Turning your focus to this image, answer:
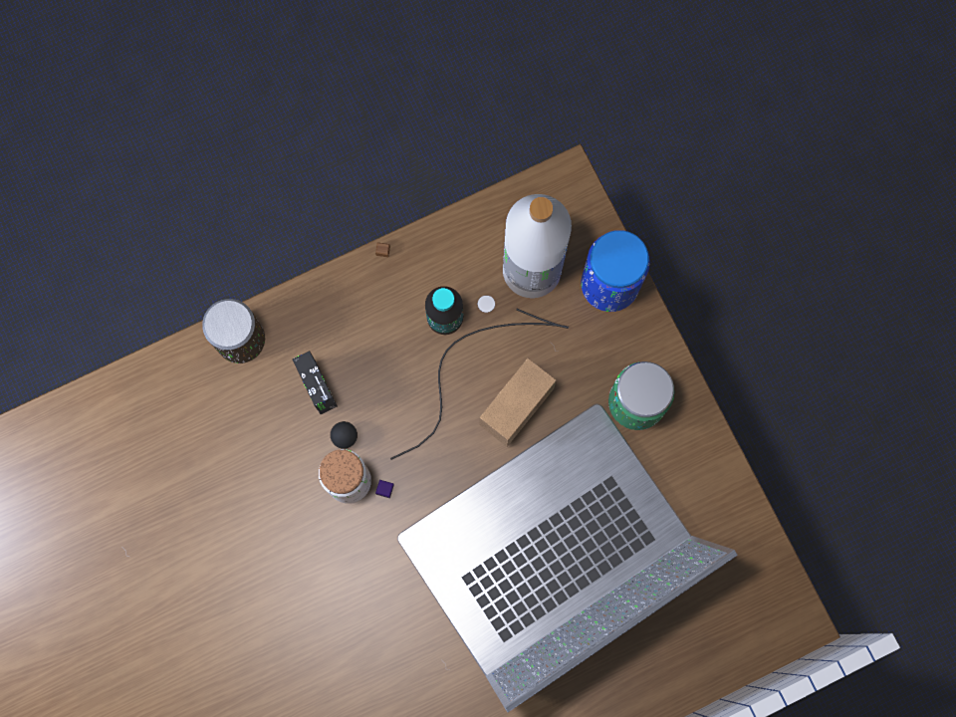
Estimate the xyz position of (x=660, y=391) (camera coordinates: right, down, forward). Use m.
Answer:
(0.255, 0.047, 1.990)

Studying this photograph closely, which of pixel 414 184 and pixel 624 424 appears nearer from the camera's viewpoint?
pixel 624 424

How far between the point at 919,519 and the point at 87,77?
1.925 m

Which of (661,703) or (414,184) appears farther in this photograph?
(414,184)

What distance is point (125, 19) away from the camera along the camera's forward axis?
301.3 centimetres

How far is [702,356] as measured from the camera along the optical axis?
287.3cm

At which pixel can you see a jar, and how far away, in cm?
(614, 271), 198.7 cm

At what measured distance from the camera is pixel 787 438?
2.841m

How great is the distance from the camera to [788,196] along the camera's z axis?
2.938 metres

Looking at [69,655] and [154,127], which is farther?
[154,127]

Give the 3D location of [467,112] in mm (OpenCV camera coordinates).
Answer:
(-22, -514, 2974)

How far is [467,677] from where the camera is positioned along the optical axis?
2.026 metres

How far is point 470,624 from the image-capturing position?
2.028 meters

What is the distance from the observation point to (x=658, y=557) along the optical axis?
204.7 cm

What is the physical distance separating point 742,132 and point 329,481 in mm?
1414

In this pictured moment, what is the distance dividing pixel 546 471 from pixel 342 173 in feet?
3.609

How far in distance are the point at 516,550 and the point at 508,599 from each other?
0.072m

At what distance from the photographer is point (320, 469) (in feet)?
6.421
